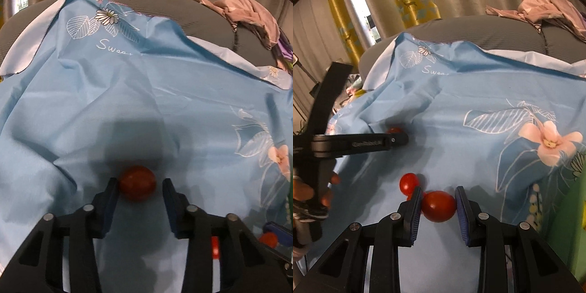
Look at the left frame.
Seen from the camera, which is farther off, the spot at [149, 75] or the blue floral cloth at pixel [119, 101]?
the spot at [149, 75]

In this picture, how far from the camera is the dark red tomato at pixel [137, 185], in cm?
10.3 cm

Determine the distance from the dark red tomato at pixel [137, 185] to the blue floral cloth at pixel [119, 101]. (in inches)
3.5 in

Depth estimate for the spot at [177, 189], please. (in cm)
13.2 cm

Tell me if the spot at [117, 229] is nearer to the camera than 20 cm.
yes

